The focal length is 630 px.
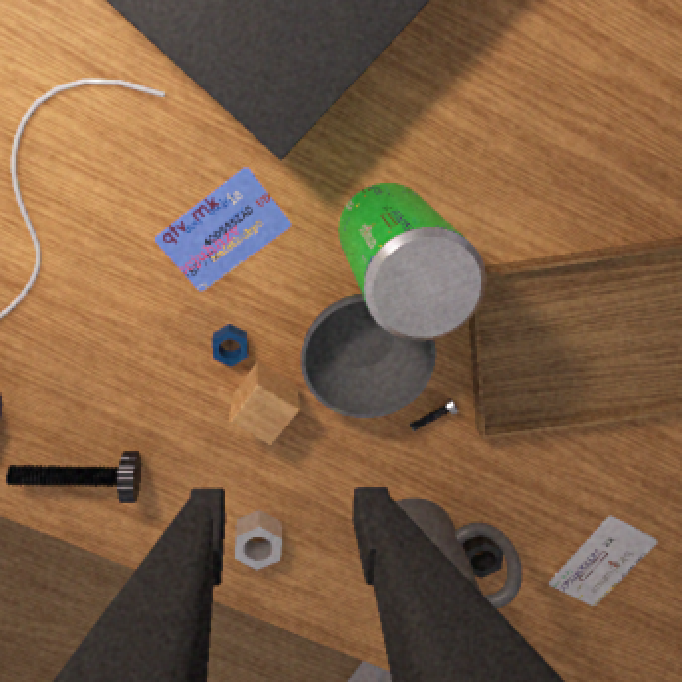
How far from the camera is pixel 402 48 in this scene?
1.307ft

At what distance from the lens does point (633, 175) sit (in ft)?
1.505

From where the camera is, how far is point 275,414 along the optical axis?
1.528 ft

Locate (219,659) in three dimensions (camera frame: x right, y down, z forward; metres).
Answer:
(-0.365, 0.904, 1.915)

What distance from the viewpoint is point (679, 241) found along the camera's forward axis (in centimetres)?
47.5

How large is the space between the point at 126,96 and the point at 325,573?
43.4cm

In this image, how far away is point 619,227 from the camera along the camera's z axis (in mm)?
475

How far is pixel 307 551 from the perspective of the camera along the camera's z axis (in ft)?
1.884

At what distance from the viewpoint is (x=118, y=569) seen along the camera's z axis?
173.4 cm

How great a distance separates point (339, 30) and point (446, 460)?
35.3cm

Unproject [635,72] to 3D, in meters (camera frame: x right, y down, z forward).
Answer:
(0.194, -0.181, 0.426)

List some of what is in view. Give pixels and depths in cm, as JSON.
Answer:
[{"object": "can", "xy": [410, 263], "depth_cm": 33.6}, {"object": "bowl", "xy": [362, 362], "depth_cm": 49.4}, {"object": "nut", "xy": [229, 354], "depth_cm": 47.4}, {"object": "card", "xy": [223, 229], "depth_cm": 43.6}, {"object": "bolt", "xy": [434, 414], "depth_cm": 51.8}, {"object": "cube", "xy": [265, 402], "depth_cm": 46.0}]

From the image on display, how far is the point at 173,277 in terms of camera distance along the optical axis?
44.8 cm
